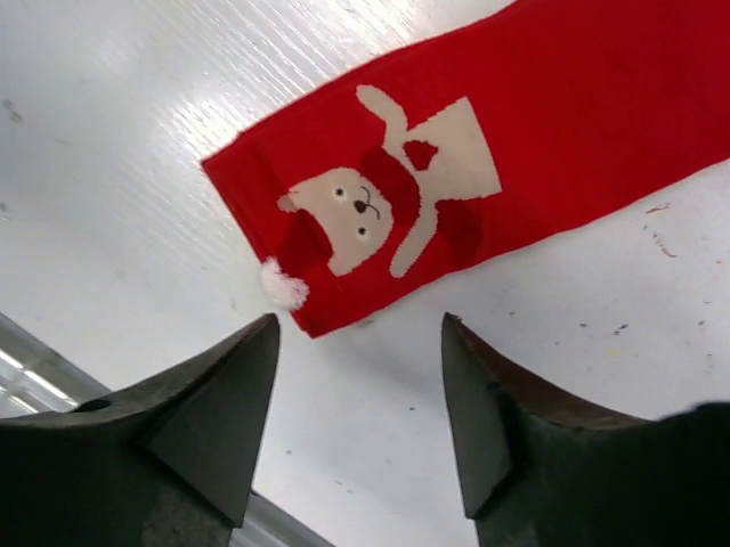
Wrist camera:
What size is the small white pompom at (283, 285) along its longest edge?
about 2.2 cm

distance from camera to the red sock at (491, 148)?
about 16.0 cm

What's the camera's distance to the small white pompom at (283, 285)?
about 17.5 cm

